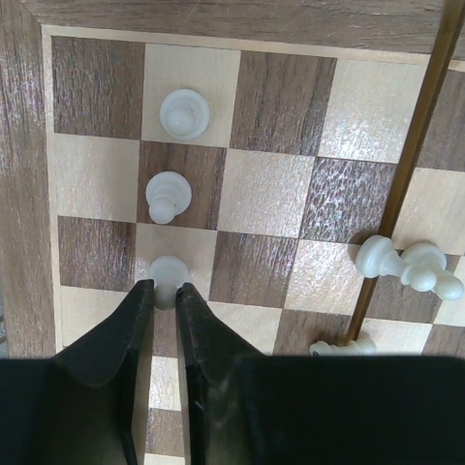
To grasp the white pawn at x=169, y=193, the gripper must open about 0.6 inches.
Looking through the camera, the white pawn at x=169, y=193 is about 5.6 inches away.
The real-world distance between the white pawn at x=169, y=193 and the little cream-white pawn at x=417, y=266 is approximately 3.6 inches.
